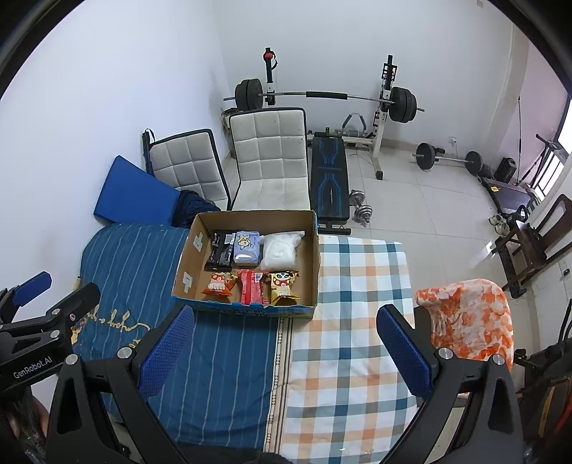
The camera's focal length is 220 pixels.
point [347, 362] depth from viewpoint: 44.0 cm
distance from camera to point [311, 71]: 147.8 cm
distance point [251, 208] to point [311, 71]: 139.9 cm
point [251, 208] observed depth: 113.0 cm
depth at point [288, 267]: 54.4 cm
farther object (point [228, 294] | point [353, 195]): point [353, 195]
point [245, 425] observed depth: 36.8 cm
